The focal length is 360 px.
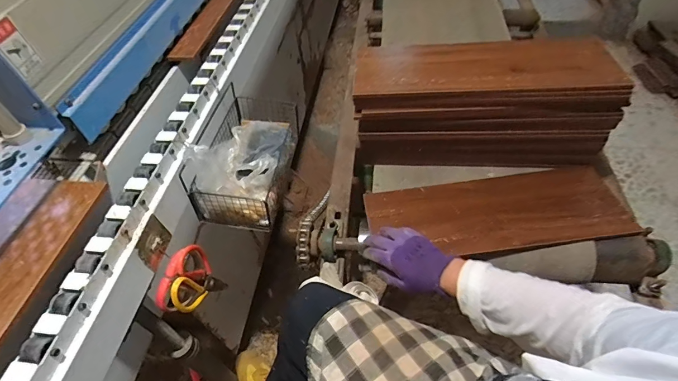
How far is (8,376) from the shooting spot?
0.36 meters

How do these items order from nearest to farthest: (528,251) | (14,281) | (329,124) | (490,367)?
(14,281)
(490,367)
(528,251)
(329,124)

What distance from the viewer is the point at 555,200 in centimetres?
72.6

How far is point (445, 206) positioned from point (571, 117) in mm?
289

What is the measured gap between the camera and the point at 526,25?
1478 millimetres

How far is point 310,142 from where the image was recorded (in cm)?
197.8

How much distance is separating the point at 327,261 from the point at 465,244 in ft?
0.89

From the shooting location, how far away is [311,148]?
193.1cm

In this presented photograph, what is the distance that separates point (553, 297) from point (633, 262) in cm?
31.9

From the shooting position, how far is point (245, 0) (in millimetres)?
903

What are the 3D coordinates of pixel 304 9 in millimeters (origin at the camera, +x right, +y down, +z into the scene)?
(-163, -860, 1727)

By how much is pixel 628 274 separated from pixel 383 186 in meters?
0.48

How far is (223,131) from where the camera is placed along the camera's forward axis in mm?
719

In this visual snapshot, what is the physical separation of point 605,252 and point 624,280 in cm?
8.7

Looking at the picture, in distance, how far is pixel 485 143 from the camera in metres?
0.75

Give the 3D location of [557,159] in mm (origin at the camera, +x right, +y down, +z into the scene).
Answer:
(464, -66, 772)

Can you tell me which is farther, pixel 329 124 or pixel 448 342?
pixel 329 124

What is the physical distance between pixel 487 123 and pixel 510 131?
2.10 inches

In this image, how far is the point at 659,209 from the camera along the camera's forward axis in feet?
5.44

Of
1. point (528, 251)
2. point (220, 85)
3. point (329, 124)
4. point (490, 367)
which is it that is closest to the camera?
point (490, 367)

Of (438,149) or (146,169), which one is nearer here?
(146,169)

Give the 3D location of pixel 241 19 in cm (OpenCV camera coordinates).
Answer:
(-22.5, -39.6, 84.1)

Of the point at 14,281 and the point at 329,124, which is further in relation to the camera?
the point at 329,124
